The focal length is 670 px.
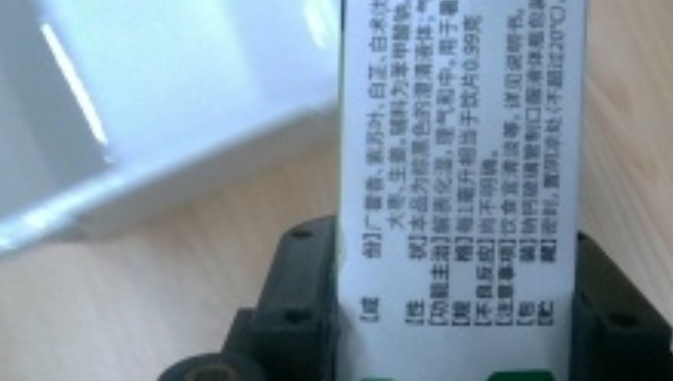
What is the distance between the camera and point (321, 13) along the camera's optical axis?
1.064 ft

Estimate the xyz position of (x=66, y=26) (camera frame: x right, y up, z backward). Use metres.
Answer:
(-0.124, 0.075, -0.318)

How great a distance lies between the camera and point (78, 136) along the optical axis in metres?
0.309

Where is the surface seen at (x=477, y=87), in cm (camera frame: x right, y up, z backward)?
(1.7, 1.3, -8.3)

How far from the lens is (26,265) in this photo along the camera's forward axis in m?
0.306

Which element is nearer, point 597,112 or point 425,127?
point 425,127

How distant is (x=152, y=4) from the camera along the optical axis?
1.052 ft

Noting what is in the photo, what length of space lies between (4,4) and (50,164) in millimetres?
74

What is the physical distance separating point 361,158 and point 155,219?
0.245 m

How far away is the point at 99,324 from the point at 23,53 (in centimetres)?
12.5

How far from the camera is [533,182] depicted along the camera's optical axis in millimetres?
82

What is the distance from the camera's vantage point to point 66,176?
0.985ft

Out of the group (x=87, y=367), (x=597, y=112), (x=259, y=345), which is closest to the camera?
(x=259, y=345)

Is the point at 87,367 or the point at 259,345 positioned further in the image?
the point at 87,367

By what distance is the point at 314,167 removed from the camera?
1.039 feet

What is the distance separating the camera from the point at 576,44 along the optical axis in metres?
0.083

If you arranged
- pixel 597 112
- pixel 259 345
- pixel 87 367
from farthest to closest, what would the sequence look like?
1. pixel 597 112
2. pixel 87 367
3. pixel 259 345

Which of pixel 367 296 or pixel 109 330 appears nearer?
pixel 367 296

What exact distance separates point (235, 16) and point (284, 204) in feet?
0.298

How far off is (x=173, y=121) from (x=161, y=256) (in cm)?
6.3

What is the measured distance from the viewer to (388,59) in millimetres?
83

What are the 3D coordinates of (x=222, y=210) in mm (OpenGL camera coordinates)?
(-52, -10, -313)

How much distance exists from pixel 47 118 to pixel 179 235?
0.076 metres
